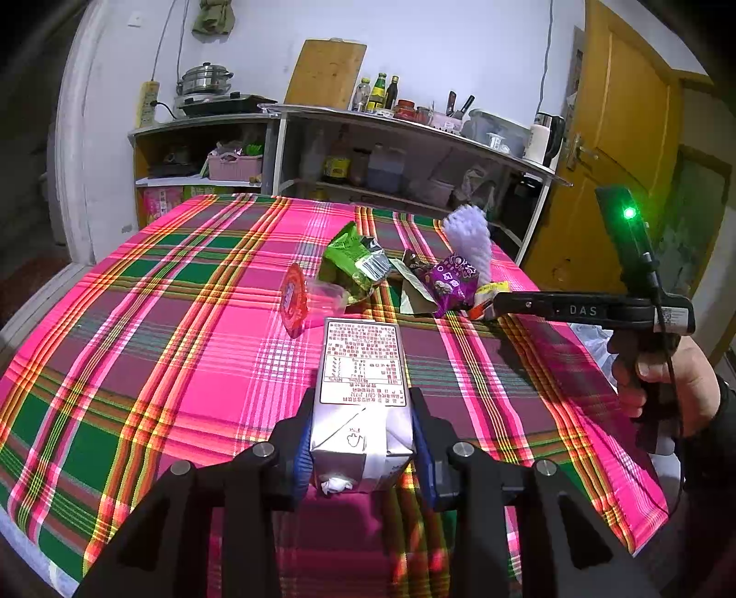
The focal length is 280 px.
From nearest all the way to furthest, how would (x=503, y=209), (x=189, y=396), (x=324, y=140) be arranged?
(x=189, y=396), (x=324, y=140), (x=503, y=209)

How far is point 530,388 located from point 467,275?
11.8 centimetres

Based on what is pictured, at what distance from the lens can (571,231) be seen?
3.345 feet

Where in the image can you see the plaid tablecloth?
(184, 322)

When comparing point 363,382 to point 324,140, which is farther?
point 324,140

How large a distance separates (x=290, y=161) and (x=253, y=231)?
906mm

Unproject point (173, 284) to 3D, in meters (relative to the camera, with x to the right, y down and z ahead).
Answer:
(-0.177, -0.035, 0.217)

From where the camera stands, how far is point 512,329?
0.261 metres

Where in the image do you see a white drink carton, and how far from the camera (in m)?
[361,387], 0.107 m

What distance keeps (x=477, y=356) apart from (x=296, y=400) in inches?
5.74

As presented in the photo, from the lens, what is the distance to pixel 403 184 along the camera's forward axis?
3.863 feet

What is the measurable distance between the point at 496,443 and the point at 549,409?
68 millimetres

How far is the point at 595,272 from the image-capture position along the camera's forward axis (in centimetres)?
111.6

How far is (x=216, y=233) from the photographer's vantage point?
31.2cm

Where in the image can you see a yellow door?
(612, 161)

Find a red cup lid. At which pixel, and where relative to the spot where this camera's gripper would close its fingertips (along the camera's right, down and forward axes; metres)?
(295, 299), offset (-0.047, -0.050, 0.058)

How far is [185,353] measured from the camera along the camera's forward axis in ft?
0.535

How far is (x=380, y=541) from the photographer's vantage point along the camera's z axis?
98mm

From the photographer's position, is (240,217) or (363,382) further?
(240,217)

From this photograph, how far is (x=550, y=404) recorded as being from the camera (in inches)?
7.25

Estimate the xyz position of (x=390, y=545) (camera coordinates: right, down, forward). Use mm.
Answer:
(11, 101, 97)
